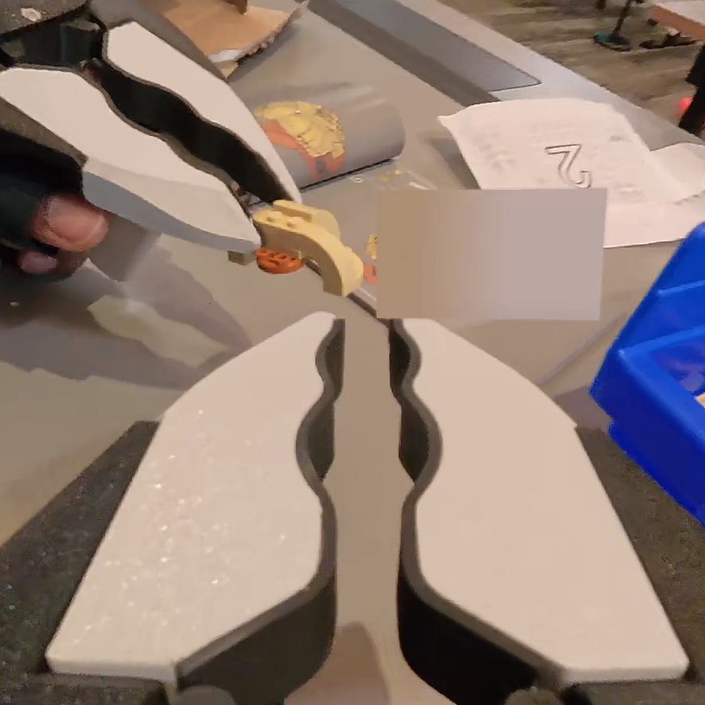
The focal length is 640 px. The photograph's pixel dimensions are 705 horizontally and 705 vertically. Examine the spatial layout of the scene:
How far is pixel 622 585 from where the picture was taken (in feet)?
0.231

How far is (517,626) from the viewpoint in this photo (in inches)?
2.62

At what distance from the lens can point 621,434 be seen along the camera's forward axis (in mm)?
266

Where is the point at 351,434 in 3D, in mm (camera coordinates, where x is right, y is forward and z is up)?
(1, 260, -34)

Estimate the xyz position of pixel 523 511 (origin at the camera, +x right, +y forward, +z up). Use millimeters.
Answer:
(22, 80, -20)

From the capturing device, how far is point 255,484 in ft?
0.276

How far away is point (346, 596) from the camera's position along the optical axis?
208 millimetres

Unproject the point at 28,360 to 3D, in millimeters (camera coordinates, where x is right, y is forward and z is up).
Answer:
(-131, 263, -4)

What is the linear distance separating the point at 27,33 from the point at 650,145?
0.503 m

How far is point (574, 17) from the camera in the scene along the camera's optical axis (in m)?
4.266

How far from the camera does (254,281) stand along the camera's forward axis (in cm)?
32.3

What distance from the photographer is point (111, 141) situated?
198mm

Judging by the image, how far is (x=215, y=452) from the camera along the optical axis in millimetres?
89
